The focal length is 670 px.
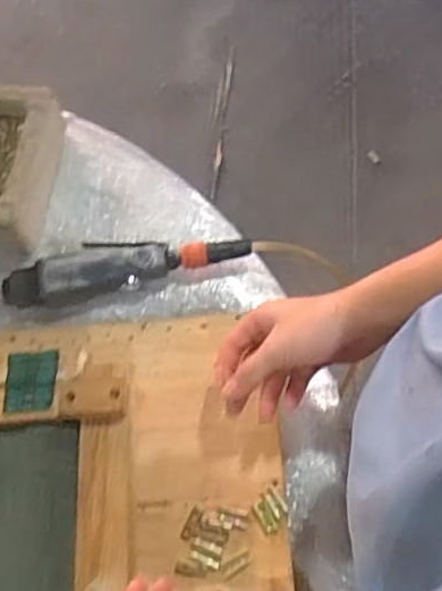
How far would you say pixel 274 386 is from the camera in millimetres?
596

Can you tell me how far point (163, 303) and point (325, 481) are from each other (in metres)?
0.242

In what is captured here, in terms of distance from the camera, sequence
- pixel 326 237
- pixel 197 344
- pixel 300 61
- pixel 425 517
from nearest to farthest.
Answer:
pixel 425 517, pixel 197 344, pixel 326 237, pixel 300 61

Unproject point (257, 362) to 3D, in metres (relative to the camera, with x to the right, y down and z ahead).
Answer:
(0.031, 0.054, 0.565)

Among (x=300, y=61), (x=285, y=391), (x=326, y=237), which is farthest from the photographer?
(x=300, y=61)

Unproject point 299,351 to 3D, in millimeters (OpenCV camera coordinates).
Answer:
(65, 44, 557)

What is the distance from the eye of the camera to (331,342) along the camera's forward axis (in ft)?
1.789

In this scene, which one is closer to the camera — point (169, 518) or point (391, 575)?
point (391, 575)

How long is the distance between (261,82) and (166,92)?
0.310 meters

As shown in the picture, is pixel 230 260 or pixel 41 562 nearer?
pixel 41 562

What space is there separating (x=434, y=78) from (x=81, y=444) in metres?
1.499

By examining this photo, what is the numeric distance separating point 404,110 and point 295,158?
1.092 ft

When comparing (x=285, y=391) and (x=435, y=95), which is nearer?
(x=285, y=391)

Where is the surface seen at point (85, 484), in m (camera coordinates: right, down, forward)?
(-0.119, 0.166, 0.621)

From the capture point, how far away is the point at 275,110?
5.540ft

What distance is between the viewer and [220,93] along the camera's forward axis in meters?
1.819

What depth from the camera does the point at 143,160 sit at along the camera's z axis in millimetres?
792

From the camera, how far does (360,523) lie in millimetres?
440

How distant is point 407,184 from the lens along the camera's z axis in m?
1.680

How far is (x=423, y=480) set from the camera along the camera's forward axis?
0.364 meters

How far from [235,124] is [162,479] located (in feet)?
3.847

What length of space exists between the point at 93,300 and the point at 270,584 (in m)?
0.324

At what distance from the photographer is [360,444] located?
0.481 meters
